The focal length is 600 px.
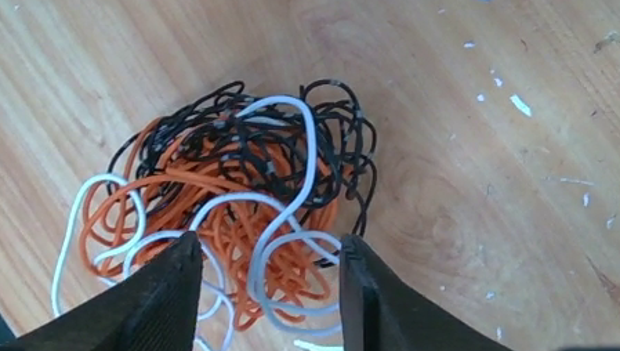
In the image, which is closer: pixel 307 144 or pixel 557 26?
pixel 307 144

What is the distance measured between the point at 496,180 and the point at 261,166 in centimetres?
8.3

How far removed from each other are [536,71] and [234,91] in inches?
4.10

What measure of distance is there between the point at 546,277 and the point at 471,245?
0.03m

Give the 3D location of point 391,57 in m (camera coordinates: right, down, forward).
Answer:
(0.028, -0.041, 0.206)

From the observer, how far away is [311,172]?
0.17m

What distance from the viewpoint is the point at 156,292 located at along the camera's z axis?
0.330ft

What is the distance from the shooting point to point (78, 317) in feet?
0.30

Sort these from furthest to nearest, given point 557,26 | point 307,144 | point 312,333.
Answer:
1. point 312,333
2. point 557,26
3. point 307,144

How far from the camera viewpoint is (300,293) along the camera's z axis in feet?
0.66

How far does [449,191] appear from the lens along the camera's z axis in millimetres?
207

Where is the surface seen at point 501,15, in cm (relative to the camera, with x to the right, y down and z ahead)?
(6.4, -5.3, 19.9)

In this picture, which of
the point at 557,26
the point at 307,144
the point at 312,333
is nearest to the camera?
the point at 307,144

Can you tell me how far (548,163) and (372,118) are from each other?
0.201 feet

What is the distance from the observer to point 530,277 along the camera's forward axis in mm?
206

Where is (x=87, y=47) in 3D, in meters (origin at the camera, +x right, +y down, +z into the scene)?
(-0.085, -0.049, 0.223)

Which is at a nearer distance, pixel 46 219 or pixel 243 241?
pixel 243 241

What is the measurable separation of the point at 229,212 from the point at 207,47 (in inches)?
2.74

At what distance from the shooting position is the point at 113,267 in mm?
220

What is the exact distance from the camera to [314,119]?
7.01 inches

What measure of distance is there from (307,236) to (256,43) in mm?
76

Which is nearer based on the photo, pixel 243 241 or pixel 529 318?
pixel 243 241

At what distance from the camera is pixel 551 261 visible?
204 mm
